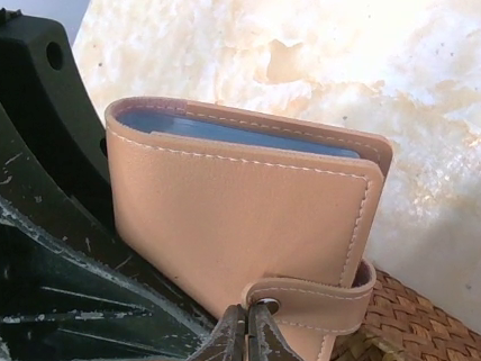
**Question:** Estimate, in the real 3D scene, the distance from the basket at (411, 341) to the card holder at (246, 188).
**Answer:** 10.0 cm

